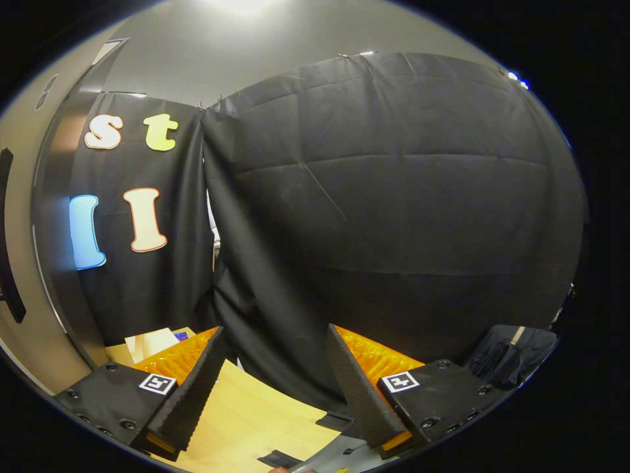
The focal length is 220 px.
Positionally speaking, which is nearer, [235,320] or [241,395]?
[241,395]

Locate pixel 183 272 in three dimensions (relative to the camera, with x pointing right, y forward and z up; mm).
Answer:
(-604, 814, -191)

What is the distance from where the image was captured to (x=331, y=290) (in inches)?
26.59

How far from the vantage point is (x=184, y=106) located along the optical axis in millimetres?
797

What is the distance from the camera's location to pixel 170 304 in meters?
0.74

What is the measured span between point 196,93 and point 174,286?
1.32 metres

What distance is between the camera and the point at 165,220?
29.45 inches

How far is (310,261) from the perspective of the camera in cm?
69.1

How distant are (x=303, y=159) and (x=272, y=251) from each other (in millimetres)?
389

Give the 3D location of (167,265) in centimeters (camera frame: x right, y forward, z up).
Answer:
(-64.8, 74.4, -14.8)

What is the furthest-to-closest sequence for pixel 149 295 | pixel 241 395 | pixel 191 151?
pixel 191 151, pixel 149 295, pixel 241 395

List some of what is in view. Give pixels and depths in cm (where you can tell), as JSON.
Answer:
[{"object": "black cloth wall", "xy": [378, 197], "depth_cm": 56.1}, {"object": "long dark handle", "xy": [1, 236]}, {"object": "wooden table", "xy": [254, 420]}]

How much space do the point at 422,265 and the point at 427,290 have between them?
0.290ft

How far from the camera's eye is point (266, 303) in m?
0.79

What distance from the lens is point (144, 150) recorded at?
63.2cm

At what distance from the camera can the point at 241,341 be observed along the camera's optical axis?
88.5 centimetres

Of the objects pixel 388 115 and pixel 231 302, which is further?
pixel 231 302

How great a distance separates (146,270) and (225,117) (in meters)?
0.90
